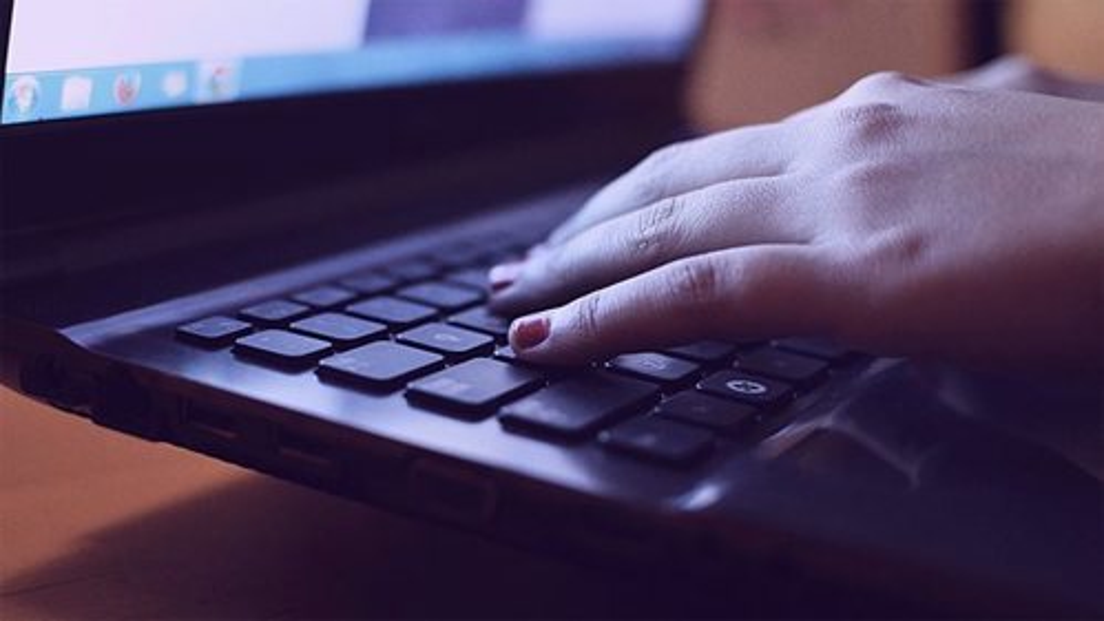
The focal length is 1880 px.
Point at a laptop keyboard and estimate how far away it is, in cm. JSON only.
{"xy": [483, 370], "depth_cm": 35.0}
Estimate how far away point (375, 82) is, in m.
0.49
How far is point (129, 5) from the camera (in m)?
0.40
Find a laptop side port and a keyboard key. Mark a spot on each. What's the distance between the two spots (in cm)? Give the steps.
Laptop side port: at (452, 493), depth ≈ 31.3 cm
Keyboard key: at (578, 405), depth ≈ 33.2 cm
Gap across the image ≈ 2.5 cm
Depth gap = 33.2 − 31.3 = 1.9 cm
Distance = √(gap across the image² + depth gap²) = √(2.5² + 1.9²) = 3.1 cm
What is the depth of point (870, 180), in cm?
37.6
